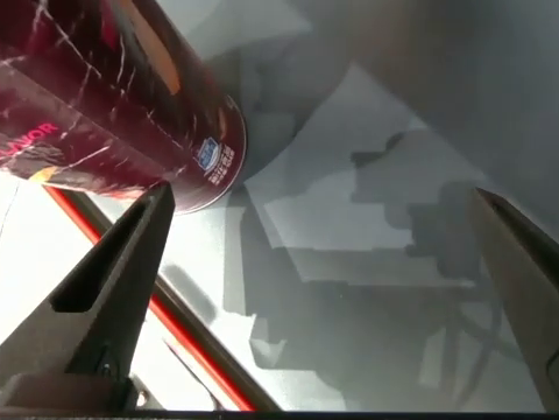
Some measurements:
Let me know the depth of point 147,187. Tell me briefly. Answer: Point 147,187 has a depth from the camera of 12.2 cm.
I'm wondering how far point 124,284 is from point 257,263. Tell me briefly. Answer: Going straight from point 257,263 to point 124,284 covers 10.5 cm.
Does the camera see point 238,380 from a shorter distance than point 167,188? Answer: no
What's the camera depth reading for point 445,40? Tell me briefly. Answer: Looking through the camera, point 445,40 is about 20.6 cm away.
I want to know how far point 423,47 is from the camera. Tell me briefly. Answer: The estimated depth of point 423,47 from the camera is 20.7 cm.
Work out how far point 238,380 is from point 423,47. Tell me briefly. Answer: The distance separating point 238,380 and point 423,47 is roughly 20.0 cm.
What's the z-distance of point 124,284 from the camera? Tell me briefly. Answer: The distance between the lens and point 124,284 is 9.1 cm.
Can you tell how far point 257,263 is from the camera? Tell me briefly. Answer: Point 257,263 is at a depth of 19.3 cm.
